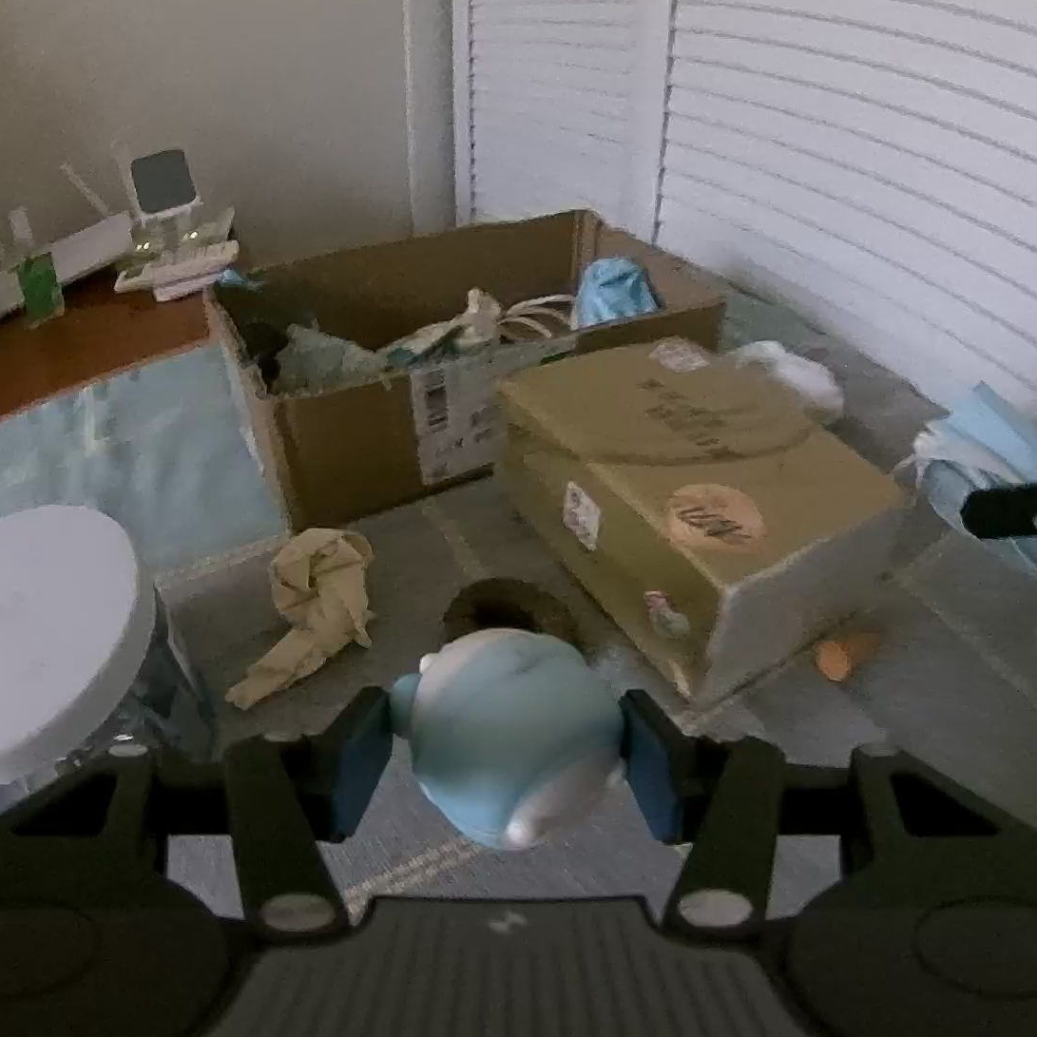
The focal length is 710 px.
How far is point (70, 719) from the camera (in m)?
0.147
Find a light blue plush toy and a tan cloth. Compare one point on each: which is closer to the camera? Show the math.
Light blue plush toy: at (506, 719), depth ~ 11.9 cm
Tan cloth: at (321, 568), depth ~ 23.3 cm
Depths: 11.9 < 23.3
Closer: light blue plush toy
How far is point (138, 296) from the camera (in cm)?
64.1
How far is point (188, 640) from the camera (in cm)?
24.7
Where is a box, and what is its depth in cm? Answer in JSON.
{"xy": [681, 483], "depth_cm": 21.7}
